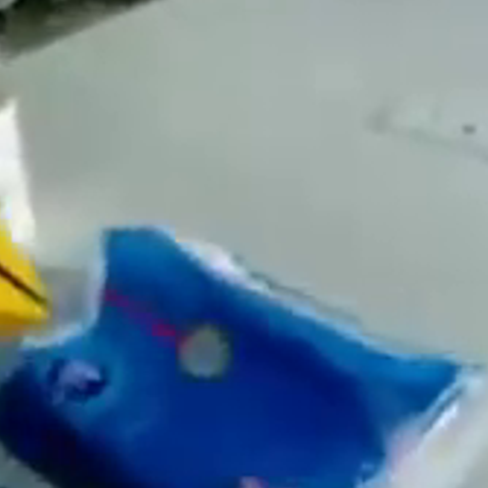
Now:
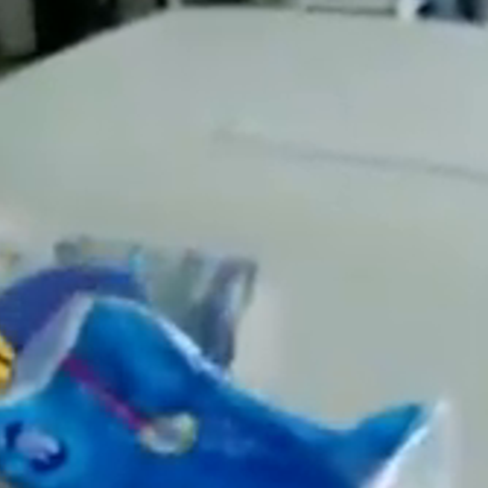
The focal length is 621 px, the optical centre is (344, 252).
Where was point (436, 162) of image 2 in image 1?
out of view
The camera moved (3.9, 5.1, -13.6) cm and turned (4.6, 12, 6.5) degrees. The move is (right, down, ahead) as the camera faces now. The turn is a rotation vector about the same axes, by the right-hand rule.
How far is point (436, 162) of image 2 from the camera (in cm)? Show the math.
In image 1: out of view, so can't triangulate
Estimated depth ≈ 51.2 cm
